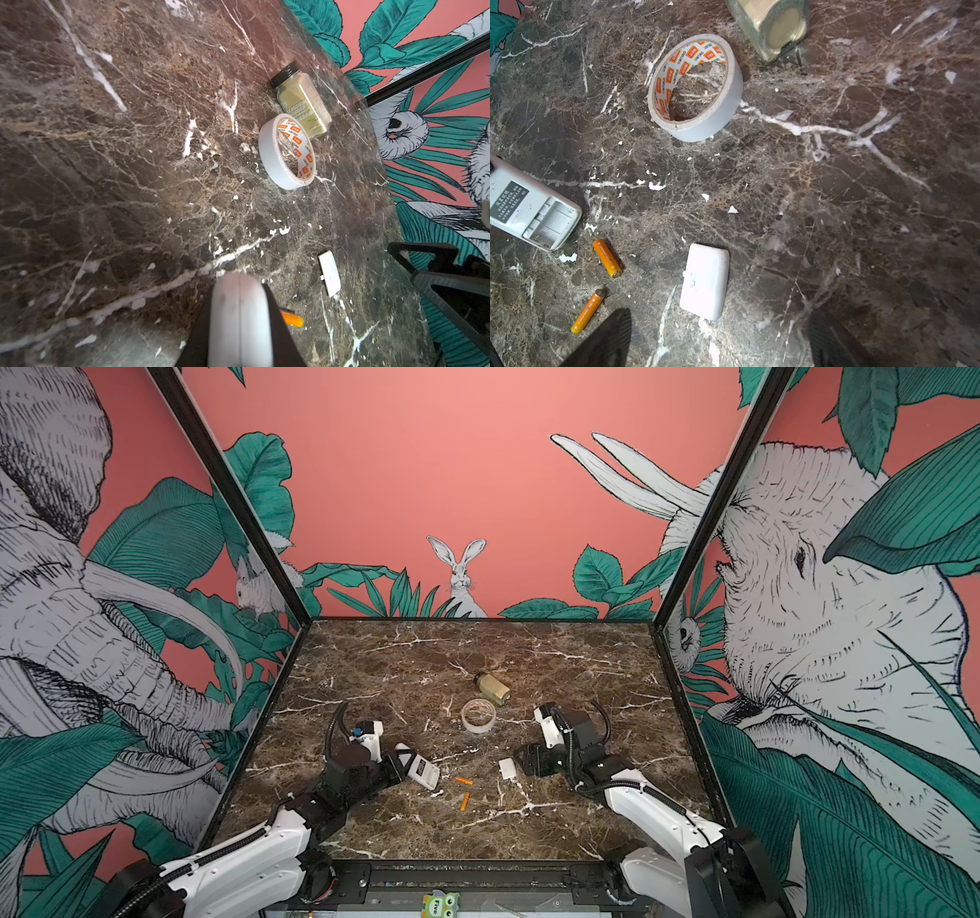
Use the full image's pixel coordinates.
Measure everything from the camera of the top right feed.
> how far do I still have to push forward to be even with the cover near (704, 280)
6.6cm
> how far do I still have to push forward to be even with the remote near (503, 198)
13.6cm
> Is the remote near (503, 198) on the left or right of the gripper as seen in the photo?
Left
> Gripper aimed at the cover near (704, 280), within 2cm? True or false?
False
